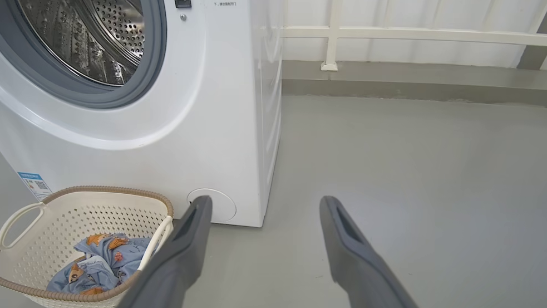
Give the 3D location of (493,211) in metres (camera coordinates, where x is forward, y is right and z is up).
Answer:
(0.630, 0.494, -0.129)

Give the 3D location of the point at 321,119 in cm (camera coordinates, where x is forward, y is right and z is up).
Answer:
(97.1, 16.8, 12.1)

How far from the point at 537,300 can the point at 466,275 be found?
0.374 ft

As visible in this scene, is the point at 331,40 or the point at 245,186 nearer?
the point at 245,186

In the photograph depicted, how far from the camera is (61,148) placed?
1.630 ft

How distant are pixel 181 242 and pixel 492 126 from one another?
44.26 inches

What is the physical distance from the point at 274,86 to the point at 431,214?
450 mm

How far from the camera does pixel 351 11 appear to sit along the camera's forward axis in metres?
1.09

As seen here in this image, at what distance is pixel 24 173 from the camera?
1.818 ft

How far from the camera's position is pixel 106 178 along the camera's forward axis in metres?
0.54

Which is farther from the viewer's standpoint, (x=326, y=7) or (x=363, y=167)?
(x=326, y=7)

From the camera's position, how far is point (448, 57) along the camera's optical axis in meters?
1.21

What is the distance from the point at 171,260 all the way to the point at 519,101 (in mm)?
1374

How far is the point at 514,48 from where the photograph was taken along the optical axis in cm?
115.9

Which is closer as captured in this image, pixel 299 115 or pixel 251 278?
pixel 251 278

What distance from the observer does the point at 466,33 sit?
1.04 m

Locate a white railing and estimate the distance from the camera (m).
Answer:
(446, 38), 1.052 m

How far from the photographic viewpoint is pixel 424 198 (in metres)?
0.67
